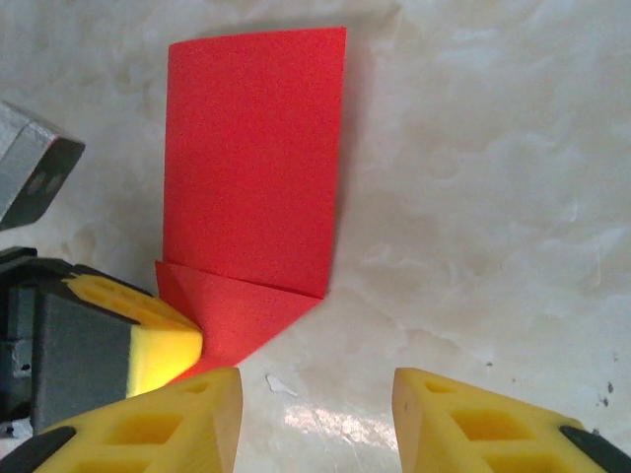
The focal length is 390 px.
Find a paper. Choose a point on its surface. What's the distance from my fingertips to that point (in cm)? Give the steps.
Where the fingertips would meet: at (318, 387), depth ≈ 9.3 cm
Paper: at (254, 99), depth ≈ 16.2 cm
Forward = object depth − fingertip depth = 16.2 − 9.3 = 6.9 cm
Right of the fingertips ≈ -2.6 cm
Down from the fingertips ≈ -9.5 cm
Distance = √(forward² + right² + down²) = √(6.9² + (-2.6)² + (-9.5)²) = 12.0 cm
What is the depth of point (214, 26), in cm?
18.4
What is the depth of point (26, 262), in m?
0.164
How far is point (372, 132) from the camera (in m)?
0.146
